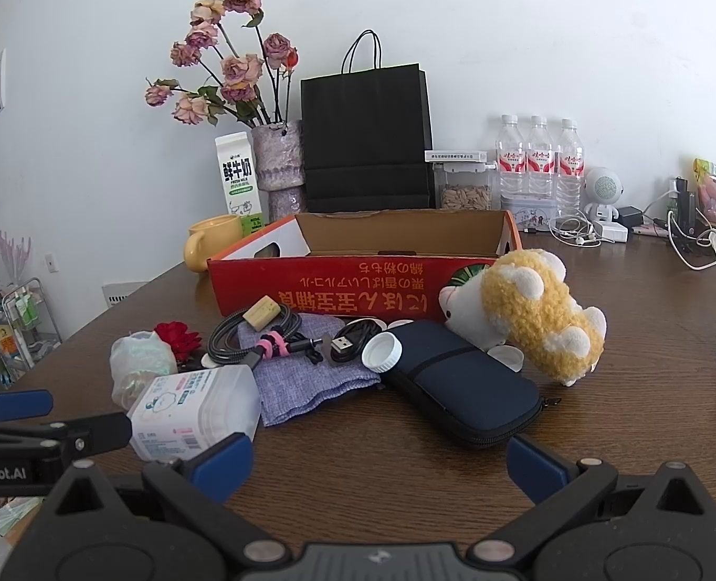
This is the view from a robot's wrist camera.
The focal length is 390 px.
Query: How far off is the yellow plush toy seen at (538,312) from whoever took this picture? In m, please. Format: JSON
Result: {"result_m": 0.235}
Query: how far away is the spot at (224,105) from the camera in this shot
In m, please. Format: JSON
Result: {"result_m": 0.788}
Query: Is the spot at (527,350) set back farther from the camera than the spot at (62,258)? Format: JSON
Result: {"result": false}
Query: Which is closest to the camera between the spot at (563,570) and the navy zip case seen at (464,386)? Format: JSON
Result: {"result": "spot at (563,570)"}
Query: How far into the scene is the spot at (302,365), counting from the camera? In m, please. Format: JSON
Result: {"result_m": 0.300}
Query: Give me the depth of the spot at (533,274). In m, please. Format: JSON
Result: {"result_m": 0.231}
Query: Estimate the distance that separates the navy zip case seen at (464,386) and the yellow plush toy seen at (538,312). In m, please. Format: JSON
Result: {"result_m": 0.069}
